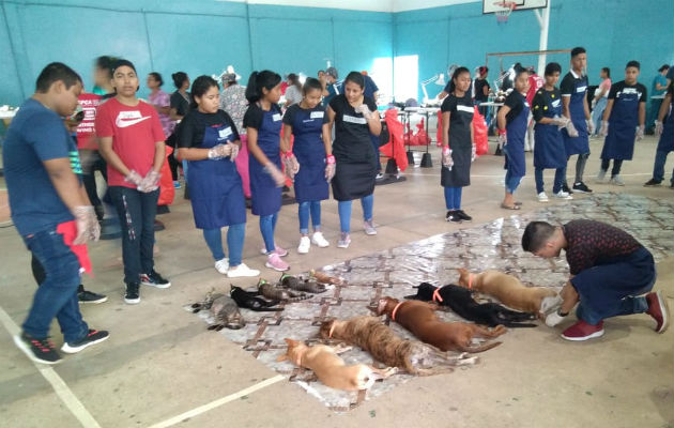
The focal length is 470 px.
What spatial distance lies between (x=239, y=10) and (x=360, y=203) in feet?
34.9

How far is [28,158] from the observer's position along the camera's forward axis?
2373 millimetres

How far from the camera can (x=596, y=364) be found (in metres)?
2.48

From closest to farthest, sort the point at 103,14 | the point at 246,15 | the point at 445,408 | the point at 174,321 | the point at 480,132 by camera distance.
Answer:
the point at 445,408 → the point at 174,321 → the point at 480,132 → the point at 103,14 → the point at 246,15

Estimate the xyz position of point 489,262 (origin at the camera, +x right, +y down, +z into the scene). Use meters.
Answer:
(1.29, 0.41, 3.94)

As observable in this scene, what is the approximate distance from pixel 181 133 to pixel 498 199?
424 cm

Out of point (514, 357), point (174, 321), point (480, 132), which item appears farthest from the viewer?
point (480, 132)

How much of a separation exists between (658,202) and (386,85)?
14.6 metres

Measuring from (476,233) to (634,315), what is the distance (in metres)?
1.85

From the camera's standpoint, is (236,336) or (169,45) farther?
(169,45)

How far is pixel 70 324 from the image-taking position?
279 cm

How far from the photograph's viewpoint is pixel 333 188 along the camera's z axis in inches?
179

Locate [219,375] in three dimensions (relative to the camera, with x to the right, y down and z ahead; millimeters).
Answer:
(-633, 869, 2525)

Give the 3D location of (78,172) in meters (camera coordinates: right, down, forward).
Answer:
(-1.50, -0.24, 2.72)

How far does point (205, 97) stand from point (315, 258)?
67.4 inches

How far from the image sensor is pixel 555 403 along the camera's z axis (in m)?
2.17

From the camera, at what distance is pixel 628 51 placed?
40.7 feet

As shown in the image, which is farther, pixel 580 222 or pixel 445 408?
pixel 580 222

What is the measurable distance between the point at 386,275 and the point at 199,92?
6.50 ft

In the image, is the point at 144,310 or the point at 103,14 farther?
the point at 103,14

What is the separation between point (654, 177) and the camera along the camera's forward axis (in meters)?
6.38

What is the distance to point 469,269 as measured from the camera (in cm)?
383

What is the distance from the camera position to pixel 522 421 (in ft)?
6.77
